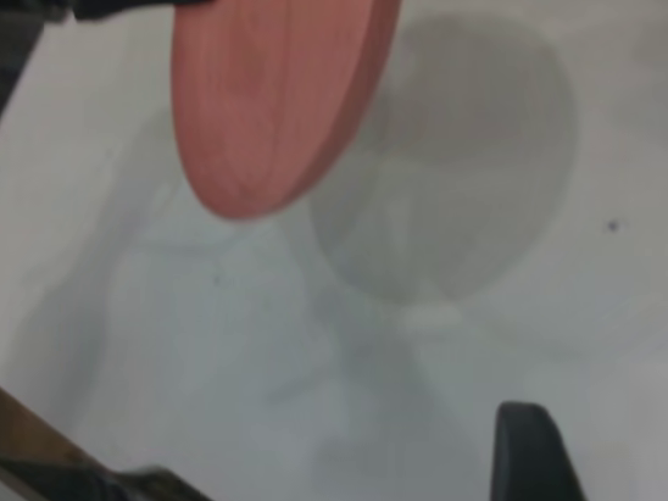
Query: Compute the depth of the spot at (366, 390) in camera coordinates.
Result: Around 45.7 centimeters.
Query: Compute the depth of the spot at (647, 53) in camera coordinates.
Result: Around 43.5 centimeters.
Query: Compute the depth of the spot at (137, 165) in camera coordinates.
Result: Around 68.2 centimeters.
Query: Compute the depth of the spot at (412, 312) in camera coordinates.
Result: Around 45.9 centimeters.
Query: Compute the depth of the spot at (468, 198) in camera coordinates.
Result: Around 46.7 centimeters.
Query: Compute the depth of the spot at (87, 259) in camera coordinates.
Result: Around 67.3 centimeters.
